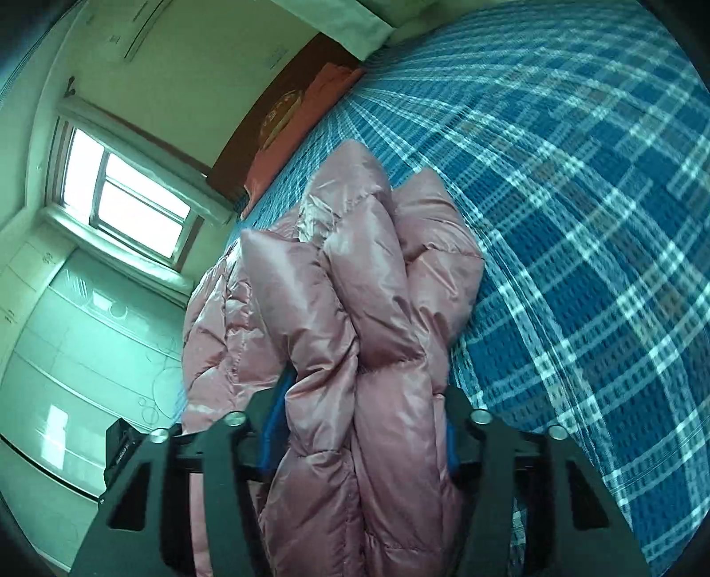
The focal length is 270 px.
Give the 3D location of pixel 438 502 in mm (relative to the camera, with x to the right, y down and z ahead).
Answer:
(28, 73, 74)

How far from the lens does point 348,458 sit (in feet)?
0.301

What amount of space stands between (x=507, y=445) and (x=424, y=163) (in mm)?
209

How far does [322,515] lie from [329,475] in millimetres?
20

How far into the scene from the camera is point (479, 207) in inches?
5.41

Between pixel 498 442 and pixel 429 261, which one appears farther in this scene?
pixel 429 261

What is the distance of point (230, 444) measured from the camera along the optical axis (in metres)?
0.065

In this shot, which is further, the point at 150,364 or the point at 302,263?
the point at 150,364

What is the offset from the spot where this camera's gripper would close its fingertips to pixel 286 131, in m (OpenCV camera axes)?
(-0.370, -0.869, 1.018)

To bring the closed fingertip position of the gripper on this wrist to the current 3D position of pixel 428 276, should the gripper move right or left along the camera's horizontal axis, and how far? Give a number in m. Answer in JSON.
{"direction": "right", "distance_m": 0.029}

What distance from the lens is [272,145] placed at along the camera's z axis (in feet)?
3.997

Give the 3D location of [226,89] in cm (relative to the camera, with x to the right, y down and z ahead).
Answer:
(-89.4, -139.0, 126.0)

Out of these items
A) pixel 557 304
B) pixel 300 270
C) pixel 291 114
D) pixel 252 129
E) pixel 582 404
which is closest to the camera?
pixel 582 404

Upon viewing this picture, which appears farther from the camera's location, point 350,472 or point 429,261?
point 429,261

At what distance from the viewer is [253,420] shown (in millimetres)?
82

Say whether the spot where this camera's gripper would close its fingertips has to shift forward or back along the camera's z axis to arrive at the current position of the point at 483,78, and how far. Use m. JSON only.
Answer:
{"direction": "forward", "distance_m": 0.050}

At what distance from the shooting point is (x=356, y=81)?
3.066 ft

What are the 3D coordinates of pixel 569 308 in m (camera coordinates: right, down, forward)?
(0.078, 0.004, 0.079)

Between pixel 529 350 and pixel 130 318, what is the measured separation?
116.18 inches

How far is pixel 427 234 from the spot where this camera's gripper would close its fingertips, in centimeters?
7.5

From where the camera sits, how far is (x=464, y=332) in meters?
0.116

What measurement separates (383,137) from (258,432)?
33.6 centimetres

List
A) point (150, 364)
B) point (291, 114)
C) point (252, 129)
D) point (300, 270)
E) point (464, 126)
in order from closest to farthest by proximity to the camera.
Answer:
point (300, 270), point (464, 126), point (291, 114), point (252, 129), point (150, 364)

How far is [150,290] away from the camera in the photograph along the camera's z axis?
7.452 feet

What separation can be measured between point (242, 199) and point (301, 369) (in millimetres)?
1996

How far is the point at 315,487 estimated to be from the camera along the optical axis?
8.2 centimetres

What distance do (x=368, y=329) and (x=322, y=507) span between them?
74mm
